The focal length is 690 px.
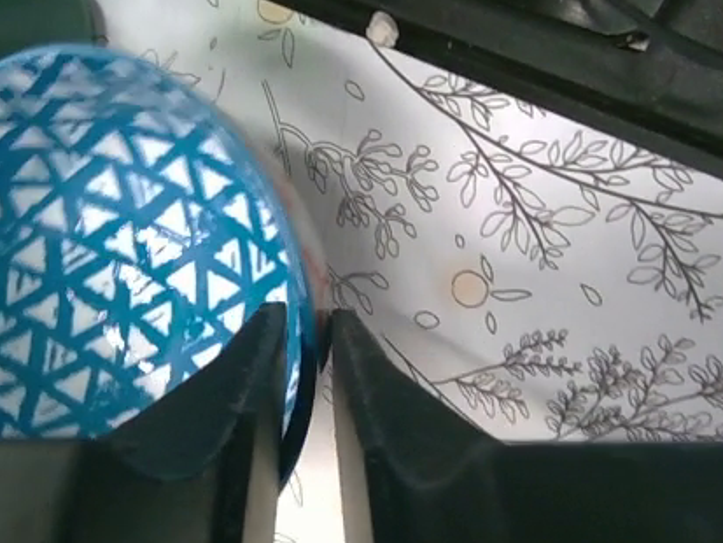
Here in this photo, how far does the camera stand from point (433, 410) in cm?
9.1

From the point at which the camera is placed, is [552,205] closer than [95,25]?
Yes

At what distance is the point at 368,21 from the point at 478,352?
8.8 cm

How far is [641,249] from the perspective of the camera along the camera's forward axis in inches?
5.89

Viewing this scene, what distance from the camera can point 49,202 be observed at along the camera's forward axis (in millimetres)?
176

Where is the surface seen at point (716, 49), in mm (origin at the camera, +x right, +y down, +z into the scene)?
(72, -45, 141)

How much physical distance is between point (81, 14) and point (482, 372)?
6.34 inches

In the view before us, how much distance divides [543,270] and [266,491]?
0.087 m

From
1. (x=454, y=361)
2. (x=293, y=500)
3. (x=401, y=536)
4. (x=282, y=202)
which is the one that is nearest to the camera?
(x=401, y=536)

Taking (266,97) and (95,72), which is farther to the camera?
(266,97)

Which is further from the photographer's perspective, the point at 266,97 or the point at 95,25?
the point at 95,25

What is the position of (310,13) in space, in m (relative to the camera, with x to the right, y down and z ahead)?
(-0.014, -0.070, 0.182)

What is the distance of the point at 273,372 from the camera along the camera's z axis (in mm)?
112

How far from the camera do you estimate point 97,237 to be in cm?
18.0

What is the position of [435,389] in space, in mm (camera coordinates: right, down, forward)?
(18, 29, 175)

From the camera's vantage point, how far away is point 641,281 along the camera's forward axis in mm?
150

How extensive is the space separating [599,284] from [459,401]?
4.4cm

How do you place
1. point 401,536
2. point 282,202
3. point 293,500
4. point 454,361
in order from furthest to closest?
1. point 293,500
2. point 454,361
3. point 282,202
4. point 401,536

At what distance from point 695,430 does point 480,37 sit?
9.8cm

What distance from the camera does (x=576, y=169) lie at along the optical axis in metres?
0.154

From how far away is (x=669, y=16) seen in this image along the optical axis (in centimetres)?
14.2

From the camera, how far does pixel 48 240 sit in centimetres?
17.8
